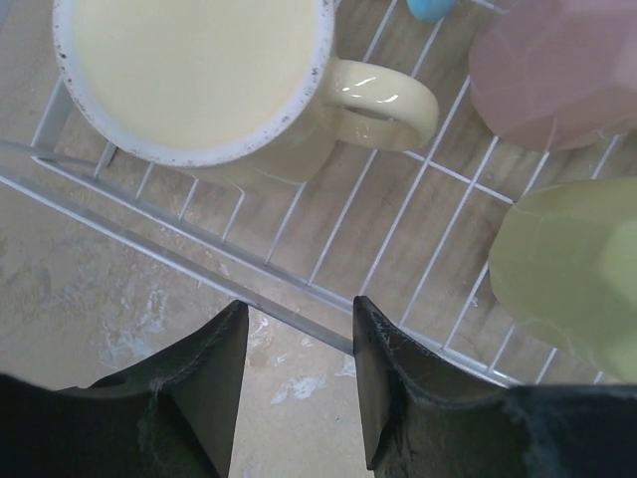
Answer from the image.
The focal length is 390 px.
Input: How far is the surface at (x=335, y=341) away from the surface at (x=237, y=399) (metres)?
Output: 0.14 m.
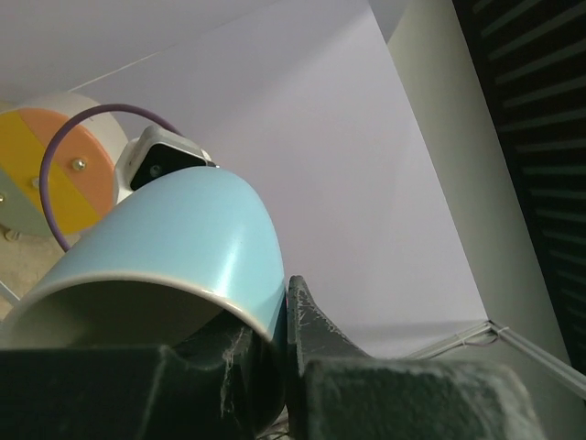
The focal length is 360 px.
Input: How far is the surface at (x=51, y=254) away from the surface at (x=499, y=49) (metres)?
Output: 2.50 m.
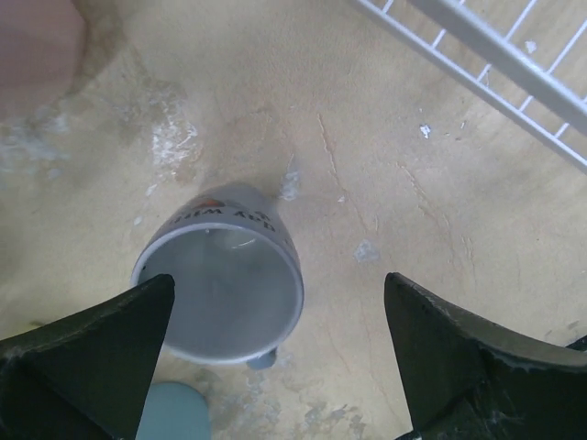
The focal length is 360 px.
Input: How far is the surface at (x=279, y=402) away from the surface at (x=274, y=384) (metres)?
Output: 0.02 m.
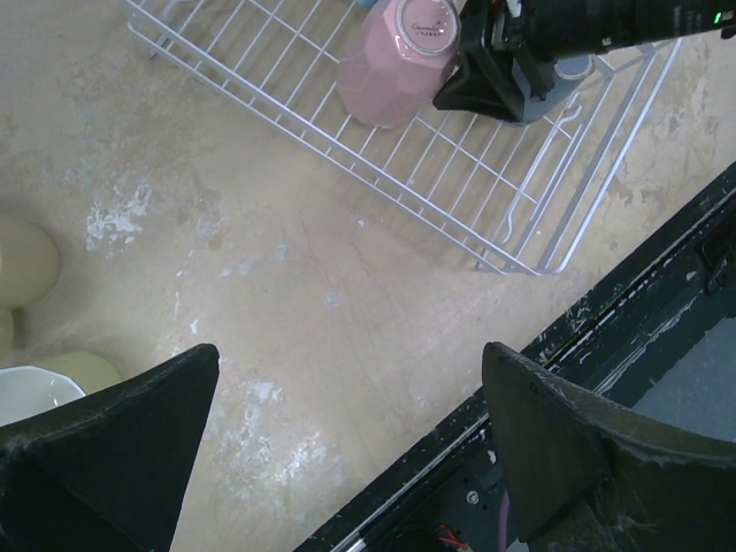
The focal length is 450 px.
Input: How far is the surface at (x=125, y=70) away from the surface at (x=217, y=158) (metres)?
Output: 0.11 m.
